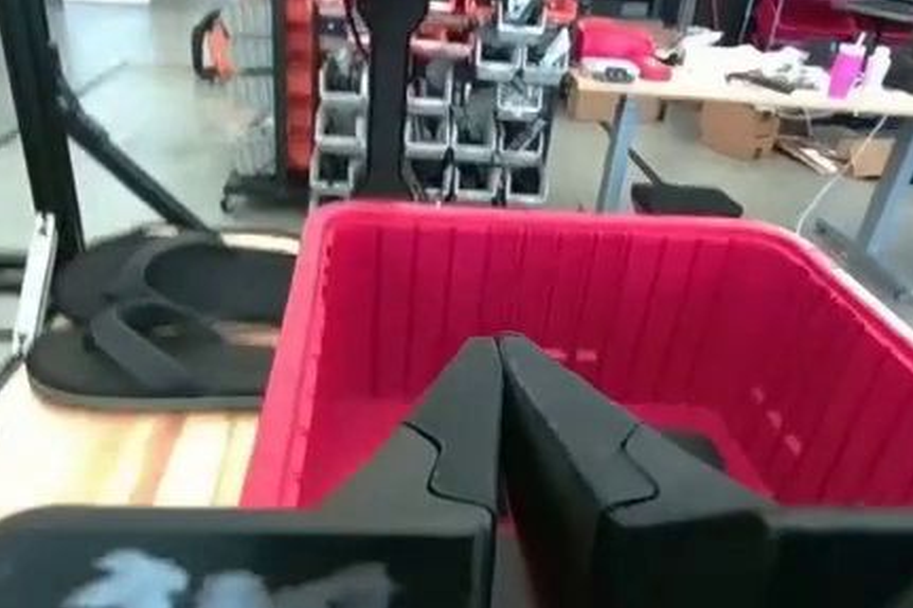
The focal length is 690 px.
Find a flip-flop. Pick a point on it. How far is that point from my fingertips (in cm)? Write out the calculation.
Where the fingertips would meet: pixel (493, 363), depth ≈ 10.9 cm
Flip-flop: pixel (153, 359), depth ≈ 62.6 cm
Ahead = object depth - fingertip depth = 62.6 - 10.9 = 51.7 cm
Right of the fingertips ≈ -26.1 cm
Down from the fingertips ≈ 8.4 cm
Straight-line distance = √(ahead² + right² + down²) = √(51.7² + (-26.1)² + 8.4²) = 58.5 cm
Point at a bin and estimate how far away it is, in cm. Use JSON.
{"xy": [693, 310], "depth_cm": 63.4}
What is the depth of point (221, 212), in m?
2.659
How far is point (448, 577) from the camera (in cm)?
3.5
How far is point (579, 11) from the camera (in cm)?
222.0
